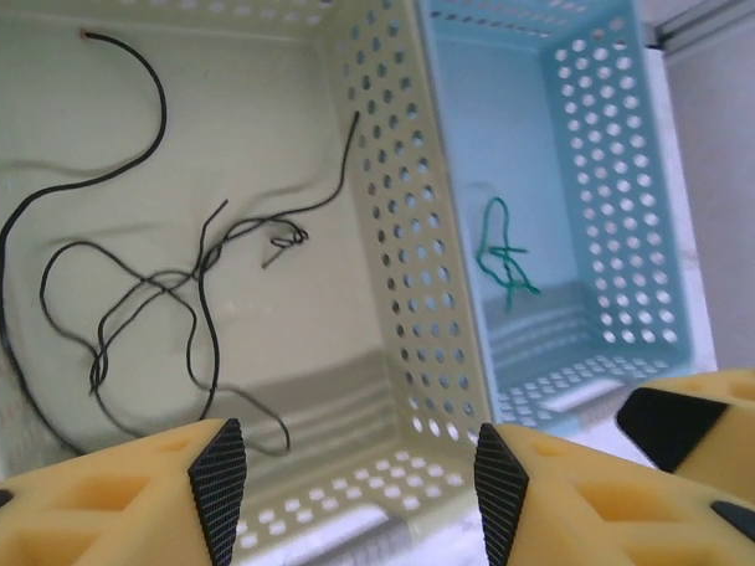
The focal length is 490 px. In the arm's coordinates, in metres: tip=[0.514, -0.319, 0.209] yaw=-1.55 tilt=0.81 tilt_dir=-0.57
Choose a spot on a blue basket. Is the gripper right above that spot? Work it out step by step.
Blue basket: pixel (550, 130)
Going straight down, the gripper lands at: (185, 392)
Offset right in the picture ≈ 0.285 m
Offset up in the picture ≈ 0.216 m
Picture right, in the arm's axes = (cos(yaw), sin(yaw)) = (cos(-1.55), sin(-1.55)) = (0.021, -1.000)
Picture up, in the arm's axes = (-sin(yaw), cos(yaw)) = (1.000, 0.021)
Move = offset right × picture right + offset up × picture up = 0.285 × (0.021, -1.000) + 0.216 × (1.000, 0.021) = (0.222, -0.280) m
Target = tip + move = (0.514, -0.319) + (0.222, -0.280) = (0.736, -0.599) m
Distance to move = √(0.222² + (-0.280)²) = 0.357 m
Lined up (within 0.02 m)? 0.357 ≥ 0.02, so no
